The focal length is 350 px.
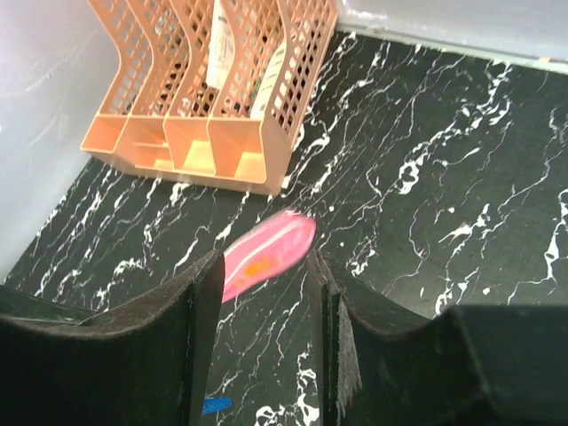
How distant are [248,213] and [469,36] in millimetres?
364

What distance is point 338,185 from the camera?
1.458 ft

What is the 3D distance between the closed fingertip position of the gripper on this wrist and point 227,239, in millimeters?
343

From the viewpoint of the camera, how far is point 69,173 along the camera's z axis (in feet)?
2.246

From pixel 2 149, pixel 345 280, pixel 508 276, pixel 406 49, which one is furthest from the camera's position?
pixel 2 149

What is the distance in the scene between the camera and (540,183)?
1.156 ft

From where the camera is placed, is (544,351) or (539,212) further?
(539,212)

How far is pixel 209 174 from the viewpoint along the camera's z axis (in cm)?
48.3

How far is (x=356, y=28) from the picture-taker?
52.5 cm

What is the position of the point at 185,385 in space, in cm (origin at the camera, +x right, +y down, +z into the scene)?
(-2.6, 4.3, 8.9)

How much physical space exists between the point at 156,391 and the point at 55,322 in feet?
0.357

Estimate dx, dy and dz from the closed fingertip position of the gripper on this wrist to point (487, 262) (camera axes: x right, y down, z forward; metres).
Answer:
(0.212, 0.029, 0.198)

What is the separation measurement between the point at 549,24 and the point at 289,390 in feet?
1.604

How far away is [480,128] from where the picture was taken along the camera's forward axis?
39.7 cm

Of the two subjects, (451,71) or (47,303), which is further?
(451,71)

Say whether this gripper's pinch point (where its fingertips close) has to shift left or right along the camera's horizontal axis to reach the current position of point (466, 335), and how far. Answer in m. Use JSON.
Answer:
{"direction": "right", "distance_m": 0.028}

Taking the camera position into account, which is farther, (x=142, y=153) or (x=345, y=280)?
(x=142, y=153)

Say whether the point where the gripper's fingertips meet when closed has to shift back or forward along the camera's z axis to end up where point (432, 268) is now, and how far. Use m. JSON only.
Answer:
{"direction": "forward", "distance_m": 0.217}

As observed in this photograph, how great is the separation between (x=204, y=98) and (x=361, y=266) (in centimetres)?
36.1

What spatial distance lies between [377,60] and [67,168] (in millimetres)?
607

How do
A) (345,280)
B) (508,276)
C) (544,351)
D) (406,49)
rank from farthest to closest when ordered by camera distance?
(406,49) > (508,276) > (345,280) > (544,351)

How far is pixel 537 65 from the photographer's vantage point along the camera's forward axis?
396mm

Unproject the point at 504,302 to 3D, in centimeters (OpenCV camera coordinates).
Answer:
(21.0, 8.2, 33.0)

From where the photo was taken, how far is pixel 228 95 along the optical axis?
0.478 metres

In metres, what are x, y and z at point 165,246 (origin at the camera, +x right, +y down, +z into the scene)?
(-0.180, 0.045, 0.526)

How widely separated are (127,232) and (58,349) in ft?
1.888

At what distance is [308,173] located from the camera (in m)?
0.469
